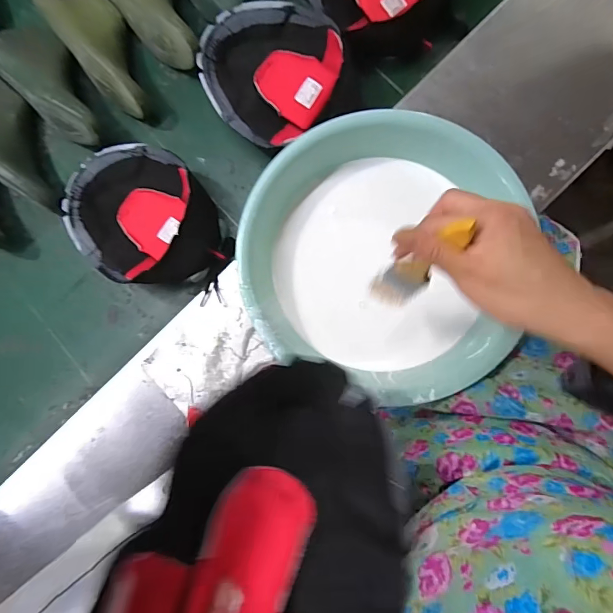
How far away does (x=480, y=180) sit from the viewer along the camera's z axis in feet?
1.424

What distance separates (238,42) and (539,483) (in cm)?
62.6

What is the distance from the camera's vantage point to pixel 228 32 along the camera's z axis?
564mm

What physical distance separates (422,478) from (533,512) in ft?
0.451

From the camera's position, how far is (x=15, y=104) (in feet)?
1.890

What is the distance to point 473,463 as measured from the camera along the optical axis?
1.201 ft

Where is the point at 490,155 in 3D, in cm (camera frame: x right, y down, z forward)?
(19.4, -15.9, 42.8)

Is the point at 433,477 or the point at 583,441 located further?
the point at 583,441

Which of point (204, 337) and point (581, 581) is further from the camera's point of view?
point (204, 337)

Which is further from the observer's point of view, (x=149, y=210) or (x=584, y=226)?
(x=584, y=226)

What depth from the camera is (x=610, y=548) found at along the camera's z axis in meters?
0.195

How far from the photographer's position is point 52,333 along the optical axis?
60.3cm

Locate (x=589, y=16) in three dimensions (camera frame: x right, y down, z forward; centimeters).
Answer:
(38.6, -39.4, 54.3)

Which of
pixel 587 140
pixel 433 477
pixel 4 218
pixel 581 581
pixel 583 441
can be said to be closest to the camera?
pixel 581 581

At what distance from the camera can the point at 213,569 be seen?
0.272 meters

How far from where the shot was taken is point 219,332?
0.562m

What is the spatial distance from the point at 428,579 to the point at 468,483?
0.318 ft

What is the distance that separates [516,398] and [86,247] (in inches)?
21.73

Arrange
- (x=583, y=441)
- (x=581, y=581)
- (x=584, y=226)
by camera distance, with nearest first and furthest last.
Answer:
(x=581, y=581) < (x=583, y=441) < (x=584, y=226)

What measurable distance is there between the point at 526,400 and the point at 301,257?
28.2cm

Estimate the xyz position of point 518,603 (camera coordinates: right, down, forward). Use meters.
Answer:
(0.097, 0.135, 0.197)

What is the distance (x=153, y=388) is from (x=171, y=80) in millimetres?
455

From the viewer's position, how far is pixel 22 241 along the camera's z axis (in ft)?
1.992
